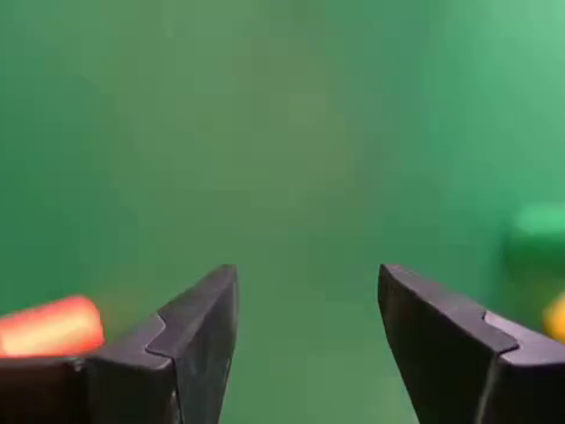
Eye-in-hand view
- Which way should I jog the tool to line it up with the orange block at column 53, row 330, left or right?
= left
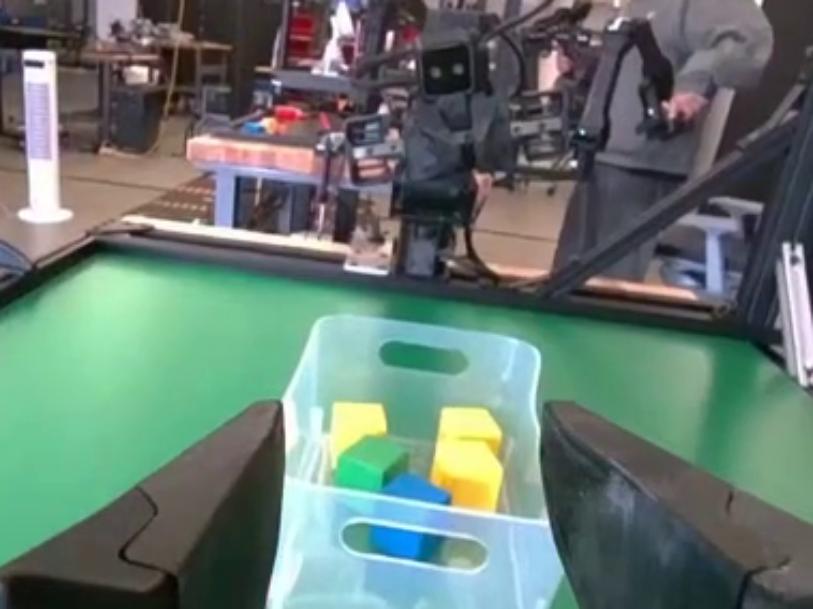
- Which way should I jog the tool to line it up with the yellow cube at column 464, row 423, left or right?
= right
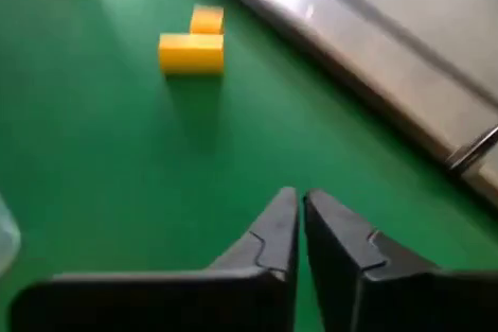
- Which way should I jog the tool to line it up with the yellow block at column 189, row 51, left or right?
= left
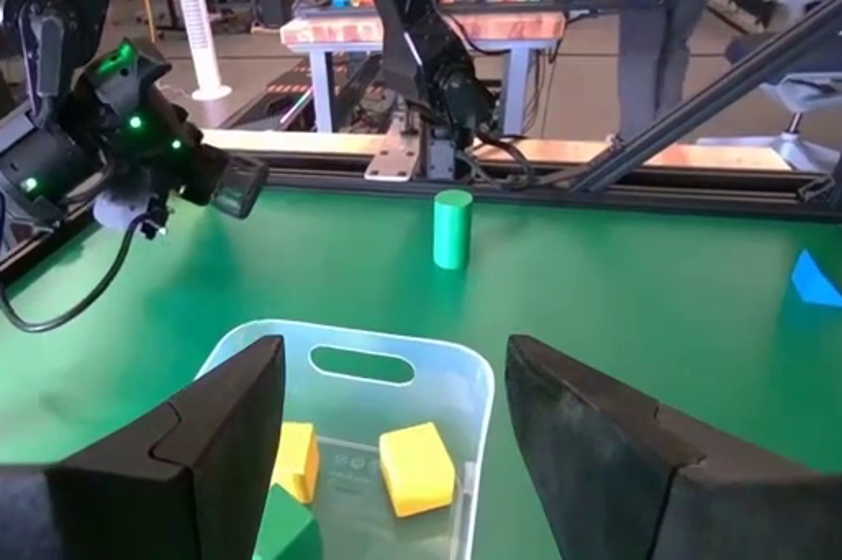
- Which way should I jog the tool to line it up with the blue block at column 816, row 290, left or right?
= right
